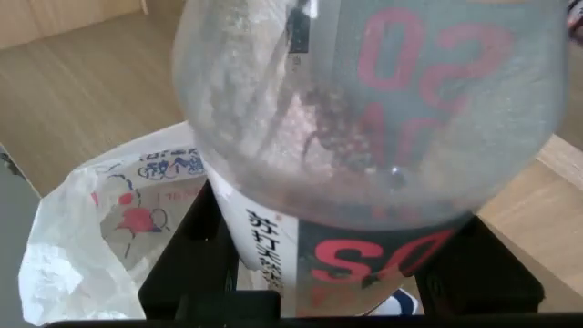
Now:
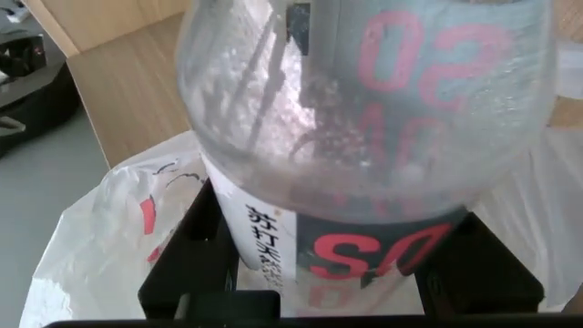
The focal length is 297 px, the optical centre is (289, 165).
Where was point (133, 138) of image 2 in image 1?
[45, 145]
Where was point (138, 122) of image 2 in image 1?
[48, 129]
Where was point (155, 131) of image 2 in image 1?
[68, 138]
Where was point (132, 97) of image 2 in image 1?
[37, 105]
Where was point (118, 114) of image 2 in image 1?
[23, 121]
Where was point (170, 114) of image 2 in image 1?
[82, 122]
